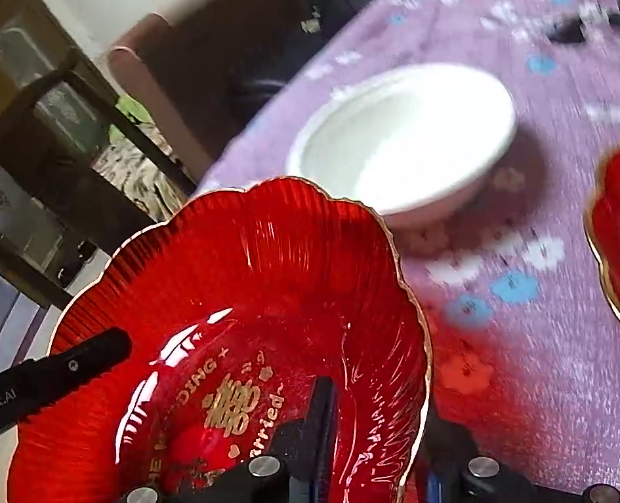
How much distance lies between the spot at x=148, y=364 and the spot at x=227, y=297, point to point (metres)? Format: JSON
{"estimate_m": 0.059}
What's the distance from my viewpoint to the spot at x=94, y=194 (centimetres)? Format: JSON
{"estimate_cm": 68.2}
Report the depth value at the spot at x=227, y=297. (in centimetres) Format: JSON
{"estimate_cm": 20.0}
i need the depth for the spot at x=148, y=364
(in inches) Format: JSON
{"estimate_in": 7.8}
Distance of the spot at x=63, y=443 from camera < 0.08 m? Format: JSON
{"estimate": false}
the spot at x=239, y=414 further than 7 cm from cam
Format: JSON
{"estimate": true}
